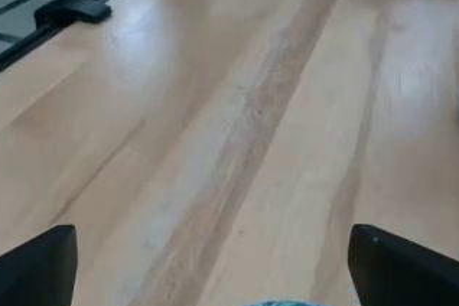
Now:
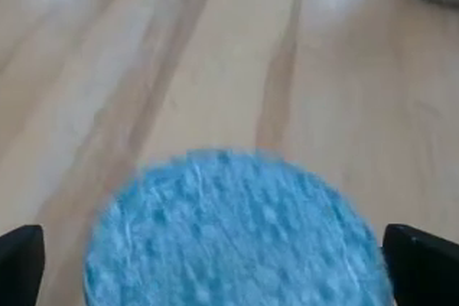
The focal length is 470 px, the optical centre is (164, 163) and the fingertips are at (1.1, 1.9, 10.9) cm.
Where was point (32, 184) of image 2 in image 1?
[112, 293]
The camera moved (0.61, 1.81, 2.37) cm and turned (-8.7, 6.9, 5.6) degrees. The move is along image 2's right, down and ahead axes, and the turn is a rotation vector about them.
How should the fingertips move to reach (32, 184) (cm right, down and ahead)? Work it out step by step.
Same point in image 1: (112, 293)
Lens distortion: small
Without the rotation = (112, 293) rotated by (8.7, -6.9, -5.6) degrees = (66, 228)
Disparity in y = 228 − 184 = 44 px
Pixels from centre = 228 − 163 = 65 px
Depth = (focal length × move down − pixels from centre × move ahead) / disparity = (470 × 1.81 − 65 × 2.37) / 44 = (850.7 − 154.05) / 44 = 696.65 / 44 = 15.8 cm
Right of the camera = (x − centre x) × depth / focal length = (32 − 164) × 15.8 / 470 = -4.4 cm
Down from the camera = (y − centre y) × depth / focal length = (184 − 163) × 15.8 / 470 = 0.7 cm
Offset = (right, down, depth) − fingertips = (-4.4, 0.7, 15.8) − (1.1, 1.9, 10.9) = (-5.5, -1.2, 4.9) cm
If I closed now, would that point be between the fingertips? no
